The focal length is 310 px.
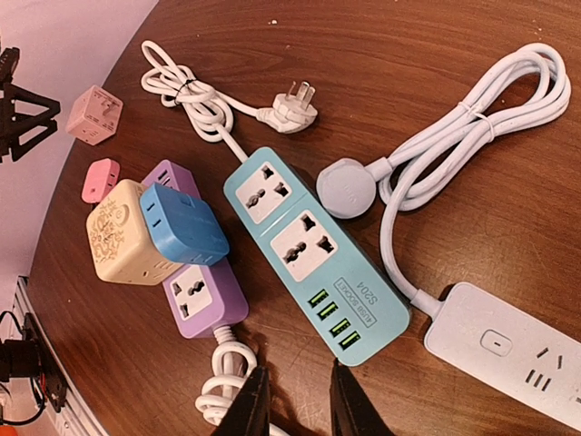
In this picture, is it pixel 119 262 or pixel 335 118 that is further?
pixel 335 118

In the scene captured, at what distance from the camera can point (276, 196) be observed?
0.674 ft

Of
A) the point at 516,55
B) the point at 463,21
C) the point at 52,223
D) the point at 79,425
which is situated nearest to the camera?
the point at 516,55

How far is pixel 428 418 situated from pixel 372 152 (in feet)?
0.62

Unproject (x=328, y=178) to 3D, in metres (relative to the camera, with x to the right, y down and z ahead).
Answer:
(0.020, -0.022, 0.183)

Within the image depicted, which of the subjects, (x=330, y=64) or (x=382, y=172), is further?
(x=330, y=64)

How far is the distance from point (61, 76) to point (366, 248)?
603mm

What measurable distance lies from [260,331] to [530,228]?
20.3 cm

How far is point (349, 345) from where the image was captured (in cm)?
16.2

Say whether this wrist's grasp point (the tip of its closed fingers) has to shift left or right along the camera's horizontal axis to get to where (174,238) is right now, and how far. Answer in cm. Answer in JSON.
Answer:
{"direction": "left", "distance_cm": 7.1}

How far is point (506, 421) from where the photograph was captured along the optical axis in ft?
0.44

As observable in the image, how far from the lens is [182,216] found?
0.19m

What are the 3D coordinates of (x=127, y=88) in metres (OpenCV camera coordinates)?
(-0.265, -0.201, 0.409)

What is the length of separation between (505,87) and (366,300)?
179 millimetres

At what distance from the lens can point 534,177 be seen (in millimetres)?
164

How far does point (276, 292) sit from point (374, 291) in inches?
3.27

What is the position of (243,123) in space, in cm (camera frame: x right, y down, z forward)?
(-4.8, -8.7, 27.8)

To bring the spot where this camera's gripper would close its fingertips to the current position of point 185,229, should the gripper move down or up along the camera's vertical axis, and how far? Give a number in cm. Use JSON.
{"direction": "up", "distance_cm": 4.6}

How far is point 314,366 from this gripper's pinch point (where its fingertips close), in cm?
11.5

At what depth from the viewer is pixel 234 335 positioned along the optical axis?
217 mm

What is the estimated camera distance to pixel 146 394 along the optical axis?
0.25 meters

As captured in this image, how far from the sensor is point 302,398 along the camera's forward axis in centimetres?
19.2

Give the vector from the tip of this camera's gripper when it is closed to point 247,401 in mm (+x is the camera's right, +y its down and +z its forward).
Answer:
(-14, -6, -22)

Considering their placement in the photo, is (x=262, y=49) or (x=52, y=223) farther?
(x=52, y=223)

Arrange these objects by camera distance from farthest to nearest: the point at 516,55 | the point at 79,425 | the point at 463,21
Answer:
1. the point at 79,425
2. the point at 463,21
3. the point at 516,55

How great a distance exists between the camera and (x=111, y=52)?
0.47 metres

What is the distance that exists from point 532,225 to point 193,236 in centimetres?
22.0
